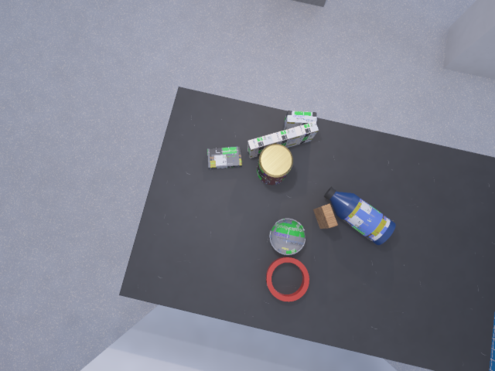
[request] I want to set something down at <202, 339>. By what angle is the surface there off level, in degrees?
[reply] 90 degrees
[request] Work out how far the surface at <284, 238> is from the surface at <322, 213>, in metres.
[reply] 0.117 m
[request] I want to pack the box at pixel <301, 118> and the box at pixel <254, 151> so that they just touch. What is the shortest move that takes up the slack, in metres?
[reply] 0.006 m
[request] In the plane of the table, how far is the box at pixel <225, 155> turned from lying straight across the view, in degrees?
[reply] 5 degrees
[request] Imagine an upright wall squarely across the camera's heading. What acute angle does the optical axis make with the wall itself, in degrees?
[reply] 9 degrees
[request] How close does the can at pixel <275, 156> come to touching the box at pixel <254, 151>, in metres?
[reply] 0.008 m
